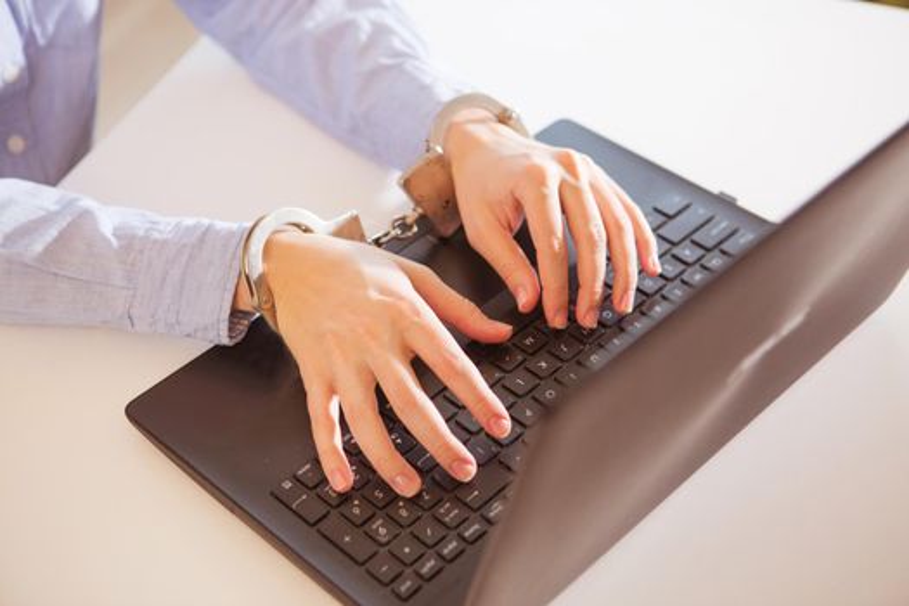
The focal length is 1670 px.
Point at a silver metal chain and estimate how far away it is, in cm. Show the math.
Location: (399, 227)
Opposite edges: (374, 244), (421, 213)
Span in the image = √((421 - 374)² + (244 - 213)²) = 56 px
Physical span ≈ 3.4 cm
Depth = focal length · physical span / span in the image = 1670 · 3.4 / 56 = 101.4 cm
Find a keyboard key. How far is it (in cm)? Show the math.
Location: (347, 539)
Opposite edges: (324, 522), (371, 556)
Span in the image = √((371 - 324)² + (556 - 522)²) = 58 px
Physical span ≈ 2.9 cm
Depth = focal length · physical span / span in the image = 1670 · 2.9 / 58 = 83.5 cm
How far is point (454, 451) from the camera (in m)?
0.837
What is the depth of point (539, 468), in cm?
68.2
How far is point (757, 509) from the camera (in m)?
0.867
